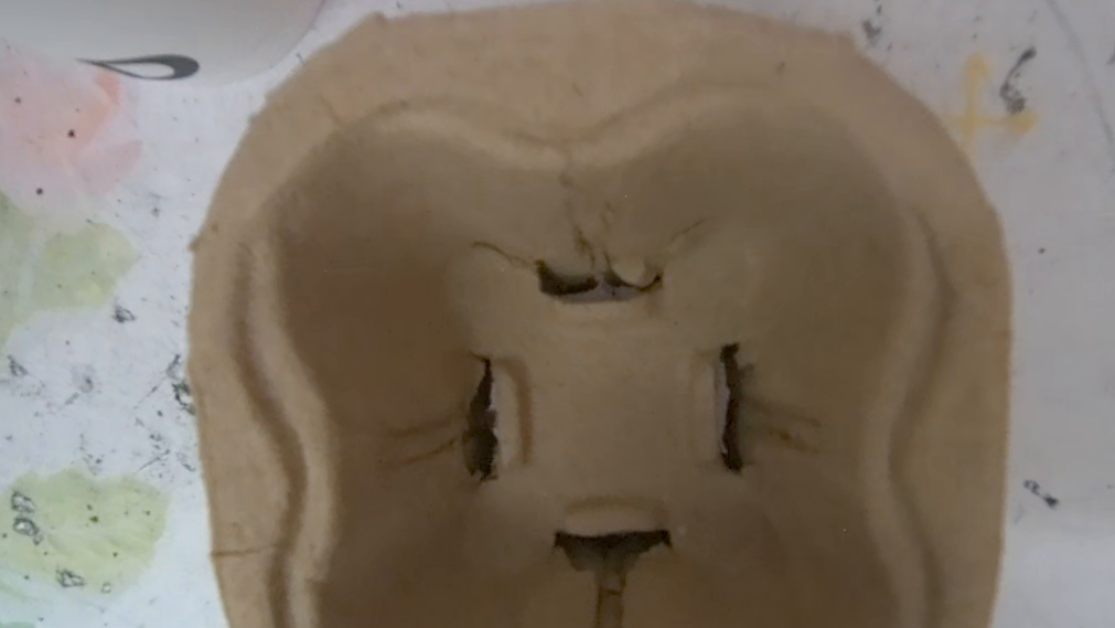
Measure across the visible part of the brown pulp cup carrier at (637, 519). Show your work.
Actual size ≈ 10.5 cm
Edge pixels: (212, 519), (1000, 519)
Size in the image = 1000 - 212 = 788 px
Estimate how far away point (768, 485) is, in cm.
13.1
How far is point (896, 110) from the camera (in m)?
0.09
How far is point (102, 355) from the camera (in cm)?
17.2
